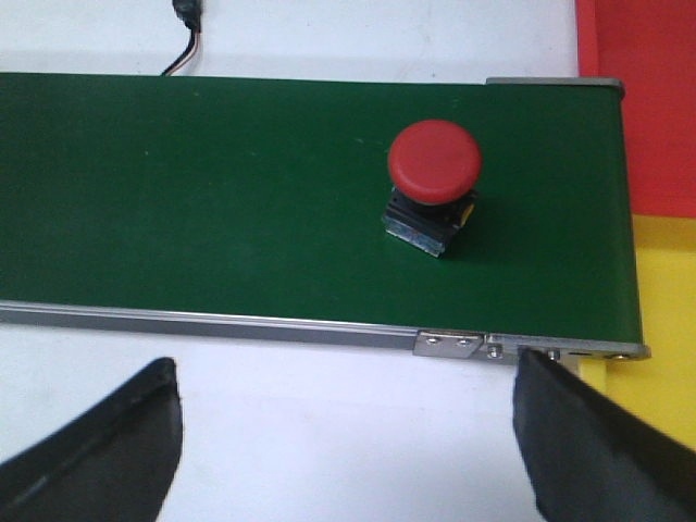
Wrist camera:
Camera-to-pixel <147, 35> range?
0.43m.

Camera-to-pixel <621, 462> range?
0.08m.

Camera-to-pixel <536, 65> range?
0.40m.

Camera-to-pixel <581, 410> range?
0.09m.

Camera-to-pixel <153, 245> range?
0.30m.

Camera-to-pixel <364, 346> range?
0.33m.

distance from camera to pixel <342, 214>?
0.30m.

